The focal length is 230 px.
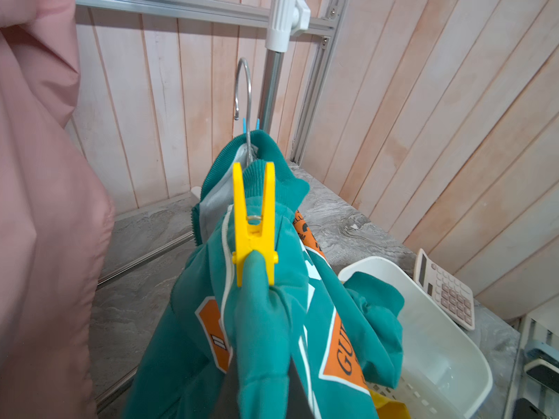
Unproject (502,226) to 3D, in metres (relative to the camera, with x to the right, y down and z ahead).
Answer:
(0.497, 0.036, 0.558)

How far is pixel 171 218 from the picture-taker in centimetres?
52.1

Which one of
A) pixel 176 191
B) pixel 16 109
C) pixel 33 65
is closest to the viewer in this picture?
pixel 16 109

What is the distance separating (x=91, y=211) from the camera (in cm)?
28.5

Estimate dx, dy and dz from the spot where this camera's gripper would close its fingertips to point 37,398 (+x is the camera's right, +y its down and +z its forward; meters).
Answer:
(-0.194, 0.094, 0.083)

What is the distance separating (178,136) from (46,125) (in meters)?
0.318

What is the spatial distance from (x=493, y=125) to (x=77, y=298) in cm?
77.2

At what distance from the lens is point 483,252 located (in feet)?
1.955

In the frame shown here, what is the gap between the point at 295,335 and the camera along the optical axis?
3.19 inches

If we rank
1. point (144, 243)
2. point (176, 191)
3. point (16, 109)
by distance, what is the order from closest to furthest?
point (16, 109), point (144, 243), point (176, 191)

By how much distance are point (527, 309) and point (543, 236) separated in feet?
0.556

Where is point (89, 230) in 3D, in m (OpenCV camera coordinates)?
(-0.241, 0.026, 0.282)

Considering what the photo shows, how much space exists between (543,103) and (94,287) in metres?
0.788

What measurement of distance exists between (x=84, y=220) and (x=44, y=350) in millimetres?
134

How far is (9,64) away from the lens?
19.0 cm

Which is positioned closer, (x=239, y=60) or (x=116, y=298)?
(x=116, y=298)

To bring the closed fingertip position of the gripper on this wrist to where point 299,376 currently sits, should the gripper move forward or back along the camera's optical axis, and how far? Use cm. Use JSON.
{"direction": "back", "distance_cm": 2.3}

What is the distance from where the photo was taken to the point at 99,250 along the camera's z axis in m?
0.296

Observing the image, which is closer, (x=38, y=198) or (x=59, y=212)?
(x=38, y=198)

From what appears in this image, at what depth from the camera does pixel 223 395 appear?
0.210 feet

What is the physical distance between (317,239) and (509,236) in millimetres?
419

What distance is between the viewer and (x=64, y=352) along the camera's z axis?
0.221 m

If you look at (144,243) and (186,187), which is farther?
(186,187)

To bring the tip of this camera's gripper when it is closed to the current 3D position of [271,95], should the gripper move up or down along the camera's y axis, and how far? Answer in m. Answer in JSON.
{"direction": "up", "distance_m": 0.194}

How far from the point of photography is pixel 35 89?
0.747 ft

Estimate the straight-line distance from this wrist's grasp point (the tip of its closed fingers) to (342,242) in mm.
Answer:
539

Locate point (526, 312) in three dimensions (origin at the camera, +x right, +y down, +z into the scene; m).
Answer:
(0.562, 0.221, 0.570)
